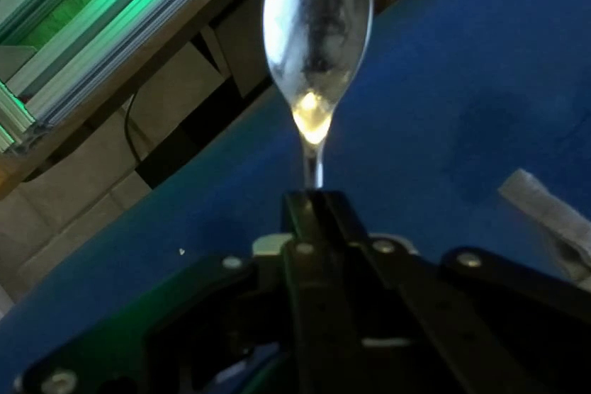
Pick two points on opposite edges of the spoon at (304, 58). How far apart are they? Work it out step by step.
Physical size ≈ 3.0 cm
Endpoints: (267, 58), (362, 58)
Apparent size = 362 - 267 = 95 px
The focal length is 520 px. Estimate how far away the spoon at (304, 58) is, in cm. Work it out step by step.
Distance = focal length * physical size / apparent size = 520 * 3.0 / 95 = 16.4 cm
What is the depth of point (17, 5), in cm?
39.3
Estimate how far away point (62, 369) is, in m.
0.09
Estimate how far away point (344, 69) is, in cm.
16.7
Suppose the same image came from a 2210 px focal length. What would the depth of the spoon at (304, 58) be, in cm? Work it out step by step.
Distance = focal length * physical size / apparent size = 2210 * 3.0 / 95 = 69.8 cm
